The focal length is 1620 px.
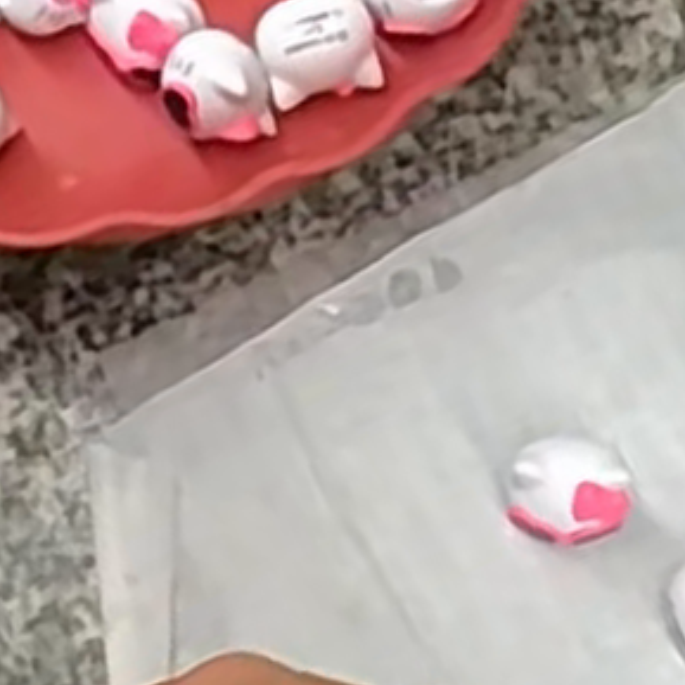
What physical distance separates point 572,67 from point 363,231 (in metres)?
0.062

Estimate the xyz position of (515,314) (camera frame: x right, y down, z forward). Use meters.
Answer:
(0.038, -0.006, 0.354)

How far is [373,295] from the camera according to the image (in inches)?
14.01

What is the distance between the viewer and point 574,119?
0.373 metres

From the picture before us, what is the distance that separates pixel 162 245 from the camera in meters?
0.369

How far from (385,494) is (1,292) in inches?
3.84

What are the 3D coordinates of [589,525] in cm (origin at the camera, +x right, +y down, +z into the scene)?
(5.0, 3.7, 32.5)

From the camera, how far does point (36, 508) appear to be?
1.153 ft

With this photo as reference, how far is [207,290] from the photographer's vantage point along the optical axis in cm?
36.6

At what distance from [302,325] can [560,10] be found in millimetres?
99

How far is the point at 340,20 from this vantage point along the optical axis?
1.177ft

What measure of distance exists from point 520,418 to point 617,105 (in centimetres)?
7.8

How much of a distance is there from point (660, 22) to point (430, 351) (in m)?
0.098

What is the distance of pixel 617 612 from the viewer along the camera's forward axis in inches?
13.02

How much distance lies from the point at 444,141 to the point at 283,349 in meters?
0.063

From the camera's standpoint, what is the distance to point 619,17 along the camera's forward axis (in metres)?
0.383

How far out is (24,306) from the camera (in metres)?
0.368

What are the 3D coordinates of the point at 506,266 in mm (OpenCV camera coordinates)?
(36, -16, 357)
